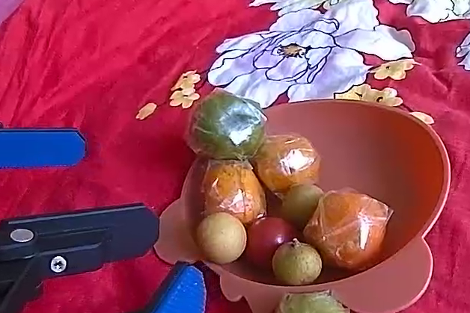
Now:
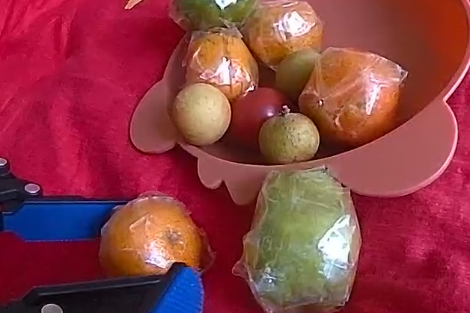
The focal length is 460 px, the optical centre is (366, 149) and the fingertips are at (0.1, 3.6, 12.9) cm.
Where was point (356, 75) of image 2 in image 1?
[353, 217]
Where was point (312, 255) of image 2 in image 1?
out of view
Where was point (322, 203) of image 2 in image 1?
out of view
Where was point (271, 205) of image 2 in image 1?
out of view
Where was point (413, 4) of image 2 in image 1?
[397, 145]
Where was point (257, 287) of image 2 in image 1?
out of view
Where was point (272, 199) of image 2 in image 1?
out of view
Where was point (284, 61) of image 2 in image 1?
[289, 192]
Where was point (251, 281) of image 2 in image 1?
out of view
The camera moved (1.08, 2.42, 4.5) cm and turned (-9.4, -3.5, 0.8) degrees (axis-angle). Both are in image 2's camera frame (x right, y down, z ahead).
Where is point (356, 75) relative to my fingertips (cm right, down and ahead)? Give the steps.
Match in image 1: (353, 217)
Lens distortion: small
With the camera's turn undone = (353, 217) rotated by (9.4, 3.5, -0.8) degrees = (382, 141)
Parallax in y = 141 - 75 = 66 px
Pixels from centre = 141 - 149 = -8 px
Depth = (focal length * move down - pixels from centre * move ahead) / parallax = (460 * 2.42 - (-8) * 4.5) / 66 = (1113.2 - (-36)) / 66 = 1149.2 / 66 = 17.4 cm
Right of the camera = (x - centre x) * depth / focal length = (356 - 366) * 17.4 / 460 = -0.4 cm
Down from the camera = (y - centre y) * depth / focal length = (75 - 149) * 17.4 / 460 = -2.8 cm
From the fingertips = (right, down, depth) - fingertips = (-0.4, -2.8, 17.4) - (0.1, 3.6, 12.9) = (-0.5, -6.4, 4.5) cm
Would the fingertips close on that exact spot? no
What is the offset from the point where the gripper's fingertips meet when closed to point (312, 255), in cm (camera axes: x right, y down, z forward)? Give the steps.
Match in image 1: out of view, so can't triangulate
Estimated depth ~ 13.6 cm
Right of the camera = (x - centre x) * depth / focal length = (312 - 366) * 13.6 / 460 = -1.6 cm
Down from the camera = (y - centre y) * depth / focal length = (255 - 149) * 13.6 / 460 = 3.1 cm
From the fingertips = (right, down, depth) - fingertips = (-1.6, 3.1, 13.6) - (0.1, 3.6, 12.9) = (-1.7, -0.5, 0.7) cm
Would the fingertips close on that exact spot? maybe
